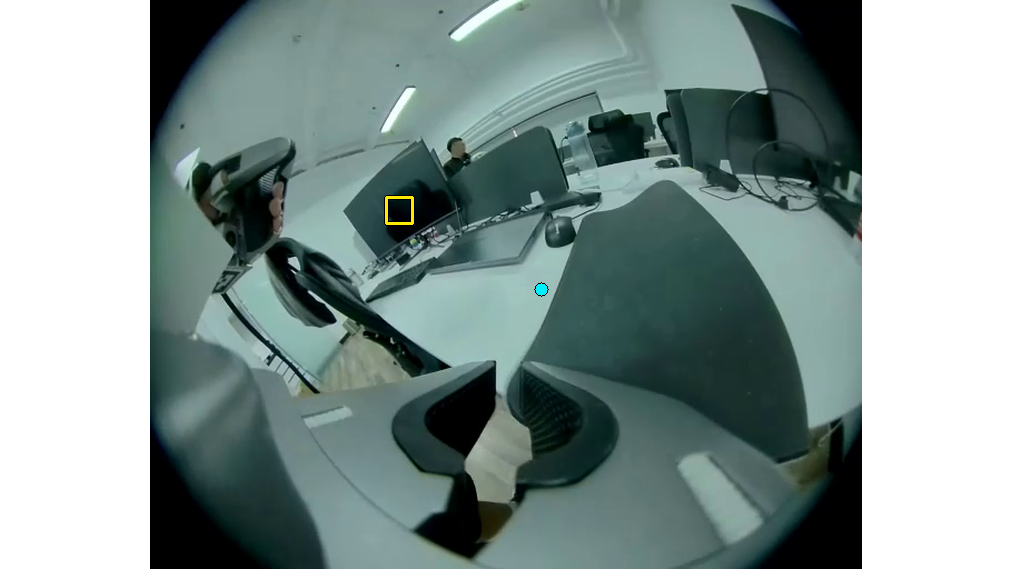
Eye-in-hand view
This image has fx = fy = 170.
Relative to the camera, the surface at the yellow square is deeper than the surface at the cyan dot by 44.8 centimeters.
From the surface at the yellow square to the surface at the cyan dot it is 80.6 centimeters.
